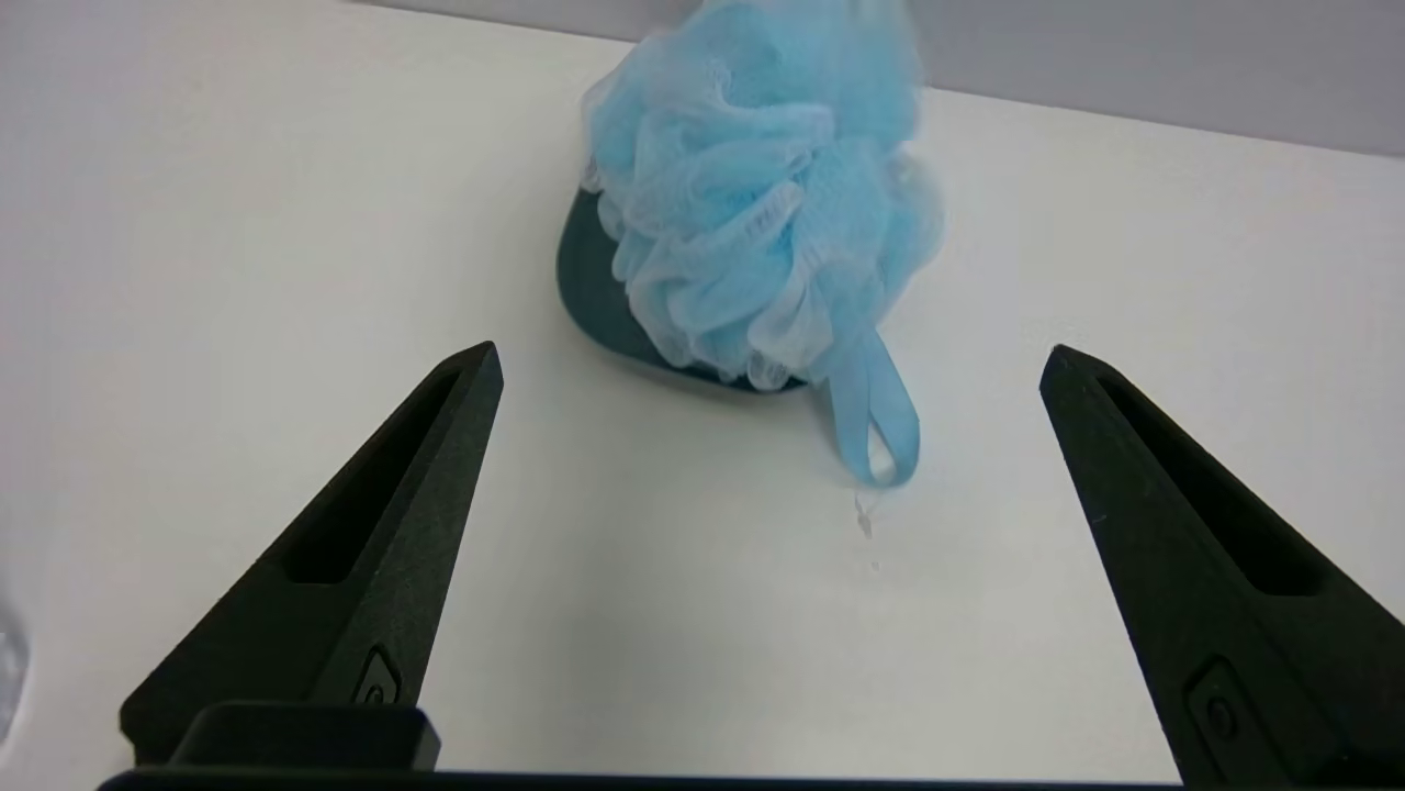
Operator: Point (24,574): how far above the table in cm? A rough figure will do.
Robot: 0
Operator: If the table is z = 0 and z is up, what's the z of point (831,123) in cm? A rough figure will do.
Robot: 12
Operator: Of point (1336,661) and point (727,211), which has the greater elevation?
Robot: point (1336,661)
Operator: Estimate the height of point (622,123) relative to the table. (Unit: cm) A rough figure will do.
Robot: 10
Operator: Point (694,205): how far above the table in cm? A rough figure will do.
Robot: 11
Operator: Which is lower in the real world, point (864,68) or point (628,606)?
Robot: point (628,606)
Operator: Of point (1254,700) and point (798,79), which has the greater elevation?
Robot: point (1254,700)
